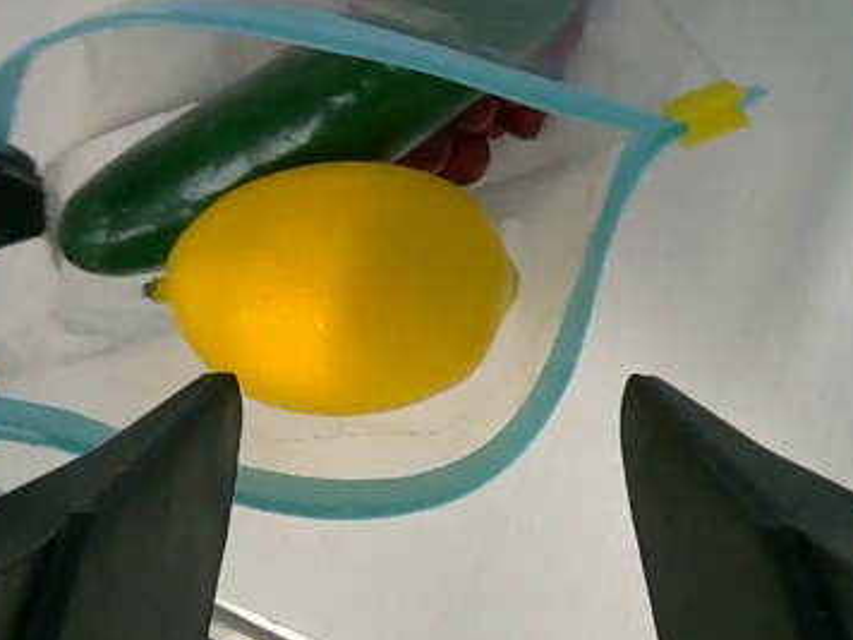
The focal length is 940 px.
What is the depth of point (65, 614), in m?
0.081
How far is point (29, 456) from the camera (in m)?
0.431
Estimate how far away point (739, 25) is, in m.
0.312
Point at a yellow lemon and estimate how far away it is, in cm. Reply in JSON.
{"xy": [339, 288], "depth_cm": 20.9}
